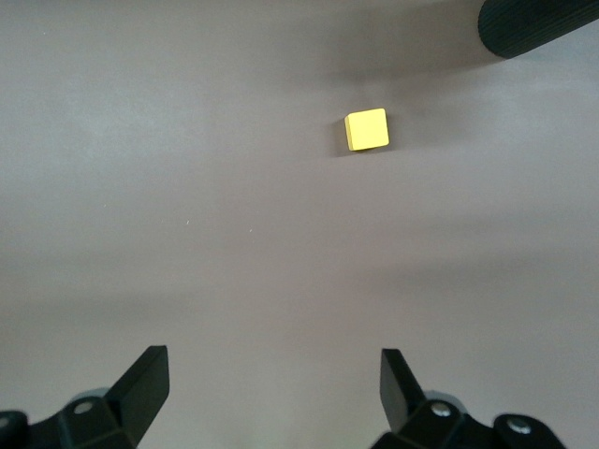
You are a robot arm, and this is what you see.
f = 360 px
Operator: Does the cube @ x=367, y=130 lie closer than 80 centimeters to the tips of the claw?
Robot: Yep
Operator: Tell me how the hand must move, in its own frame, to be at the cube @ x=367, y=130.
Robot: 10.3 centimeters to the right, 15.0 centimeters up, 34.7 centimeters forward
